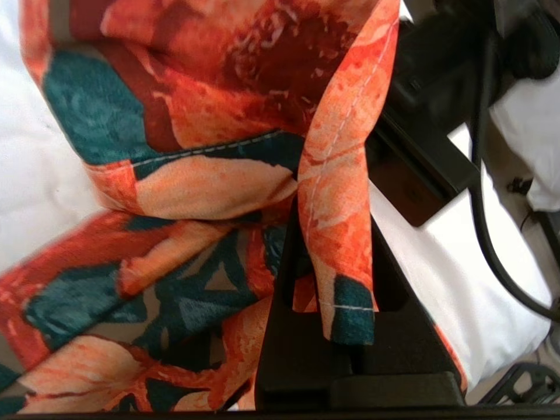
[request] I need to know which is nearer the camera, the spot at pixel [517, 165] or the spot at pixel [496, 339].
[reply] the spot at pixel [496, 339]
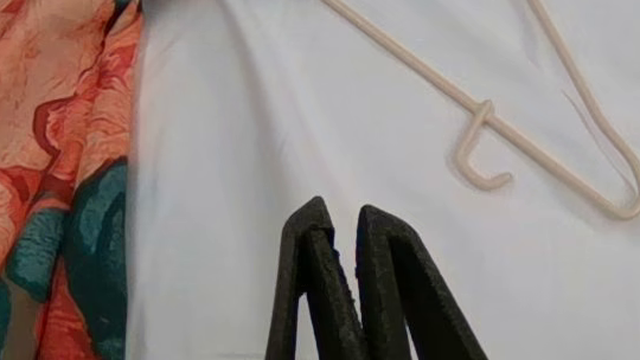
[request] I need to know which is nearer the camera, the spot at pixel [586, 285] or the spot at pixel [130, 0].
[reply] the spot at pixel [586, 285]
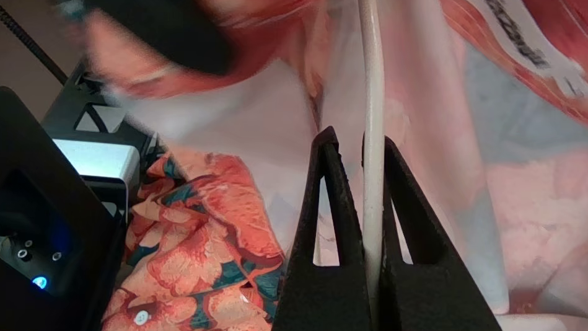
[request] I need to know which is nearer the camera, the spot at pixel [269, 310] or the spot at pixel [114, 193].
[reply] the spot at pixel [269, 310]
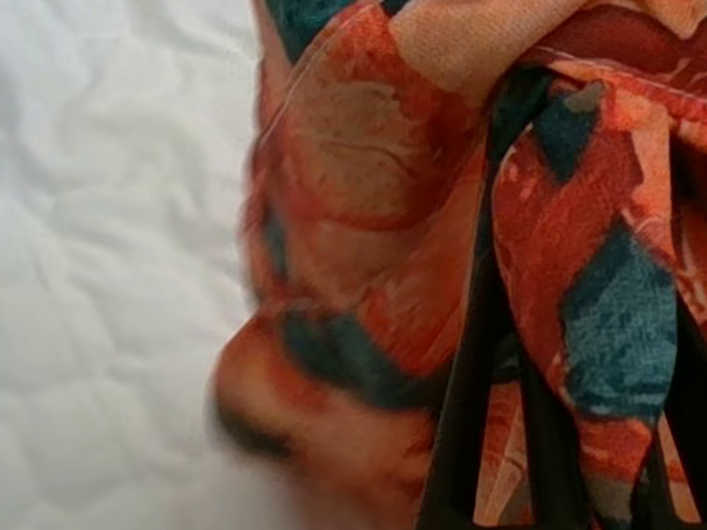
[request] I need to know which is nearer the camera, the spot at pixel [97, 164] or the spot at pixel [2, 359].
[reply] the spot at pixel [2, 359]
